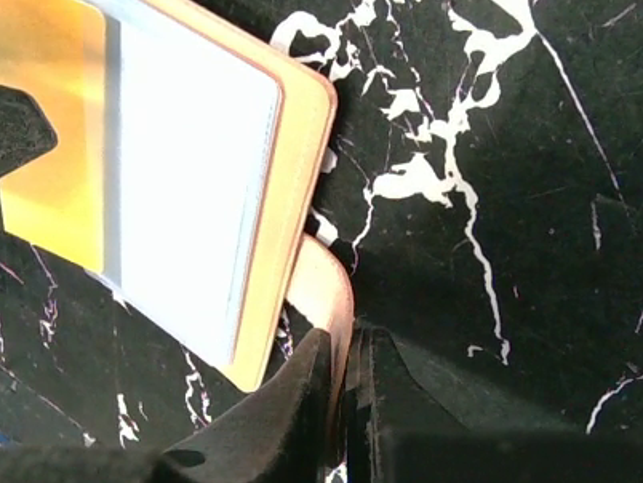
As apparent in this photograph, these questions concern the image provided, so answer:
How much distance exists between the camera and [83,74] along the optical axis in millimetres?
164

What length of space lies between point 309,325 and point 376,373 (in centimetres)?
6.2

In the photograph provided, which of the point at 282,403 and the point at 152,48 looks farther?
the point at 152,48

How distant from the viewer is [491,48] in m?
0.115

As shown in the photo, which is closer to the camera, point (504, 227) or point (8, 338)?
point (504, 227)

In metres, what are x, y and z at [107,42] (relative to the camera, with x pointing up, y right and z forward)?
(0.047, -0.050, 0.157)

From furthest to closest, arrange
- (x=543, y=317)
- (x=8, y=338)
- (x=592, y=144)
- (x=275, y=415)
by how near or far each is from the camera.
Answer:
(x=8, y=338)
(x=543, y=317)
(x=592, y=144)
(x=275, y=415)

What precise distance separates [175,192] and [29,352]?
16.5cm

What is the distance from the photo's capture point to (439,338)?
0.150 meters

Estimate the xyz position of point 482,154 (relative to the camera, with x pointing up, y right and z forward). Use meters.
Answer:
(0.017, 0.032, 0.124)

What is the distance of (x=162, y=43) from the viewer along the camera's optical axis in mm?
149

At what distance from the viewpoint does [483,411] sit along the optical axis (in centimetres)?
15.2

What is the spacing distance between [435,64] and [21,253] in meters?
0.192

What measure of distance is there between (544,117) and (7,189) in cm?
15.7

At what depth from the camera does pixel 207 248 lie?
0.554 feet

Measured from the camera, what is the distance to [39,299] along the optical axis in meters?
0.261

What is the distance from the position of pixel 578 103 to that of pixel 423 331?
67 millimetres

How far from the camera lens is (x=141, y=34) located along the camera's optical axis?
15.1 centimetres

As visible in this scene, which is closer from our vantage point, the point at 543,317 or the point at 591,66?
the point at 591,66

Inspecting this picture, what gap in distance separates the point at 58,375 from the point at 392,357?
0.212 metres

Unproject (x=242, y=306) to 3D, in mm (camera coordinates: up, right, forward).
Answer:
(-18, -21, 171)

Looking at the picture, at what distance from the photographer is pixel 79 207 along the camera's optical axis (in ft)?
0.619

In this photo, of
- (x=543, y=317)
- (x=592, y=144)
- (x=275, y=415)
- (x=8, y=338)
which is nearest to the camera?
(x=275, y=415)
